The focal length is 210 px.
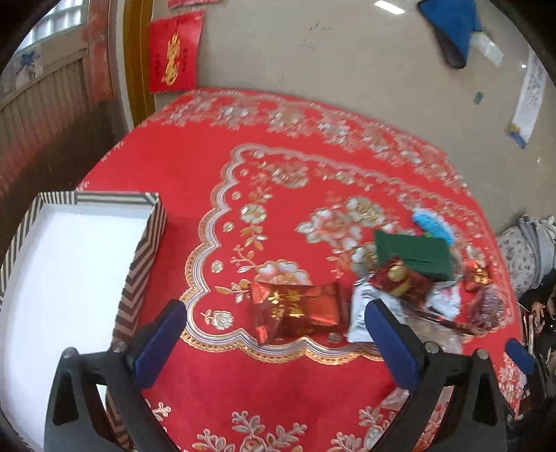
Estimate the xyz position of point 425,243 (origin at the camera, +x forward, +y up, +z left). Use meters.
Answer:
(0.183, -0.005, -0.158)

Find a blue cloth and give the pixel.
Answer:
(451,24)

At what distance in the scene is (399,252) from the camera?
0.178 meters

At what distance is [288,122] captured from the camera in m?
0.375

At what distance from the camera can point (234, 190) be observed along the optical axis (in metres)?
0.240

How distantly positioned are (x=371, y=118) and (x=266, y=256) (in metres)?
0.569

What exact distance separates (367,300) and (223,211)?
0.538 feet

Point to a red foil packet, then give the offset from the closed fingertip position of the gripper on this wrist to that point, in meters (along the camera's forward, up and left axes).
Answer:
(295, 309), offset (0.016, -0.015, -0.015)

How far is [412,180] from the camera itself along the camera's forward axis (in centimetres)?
33.9

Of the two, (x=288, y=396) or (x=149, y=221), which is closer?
(x=288, y=396)

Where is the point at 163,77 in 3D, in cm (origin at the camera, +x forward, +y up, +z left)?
(42.9, 48.0, 33.1)

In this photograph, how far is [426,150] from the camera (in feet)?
1.545

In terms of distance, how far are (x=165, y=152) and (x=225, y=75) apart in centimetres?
38.0

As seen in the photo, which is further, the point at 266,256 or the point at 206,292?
the point at 266,256

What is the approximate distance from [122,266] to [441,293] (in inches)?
12.96

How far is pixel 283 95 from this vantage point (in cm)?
48.0

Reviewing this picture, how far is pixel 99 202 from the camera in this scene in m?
0.172

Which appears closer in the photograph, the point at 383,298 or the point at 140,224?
the point at 383,298

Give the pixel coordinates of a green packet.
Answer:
(413, 254)

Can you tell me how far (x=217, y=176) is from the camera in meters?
0.251
